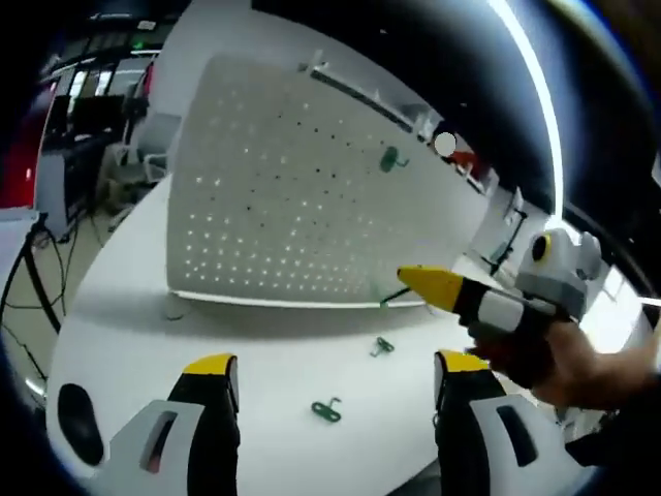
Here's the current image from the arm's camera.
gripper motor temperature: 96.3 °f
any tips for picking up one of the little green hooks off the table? pinch it gently with the fingertips
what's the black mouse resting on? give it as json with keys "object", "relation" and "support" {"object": "black mouse", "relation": "on", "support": "white table"}
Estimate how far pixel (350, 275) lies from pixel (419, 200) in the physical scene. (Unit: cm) About 20 centimetres.
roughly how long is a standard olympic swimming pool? an olympic swimming pool is 50 metres long.
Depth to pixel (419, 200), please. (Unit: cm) About 40 centimetres.
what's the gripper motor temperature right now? the gripper motor is at 96.3 °f.
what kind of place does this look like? an indoor office or lab
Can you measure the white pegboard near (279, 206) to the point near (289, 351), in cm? About 23 centimetres.
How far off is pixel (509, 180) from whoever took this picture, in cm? About 355 centimetres.
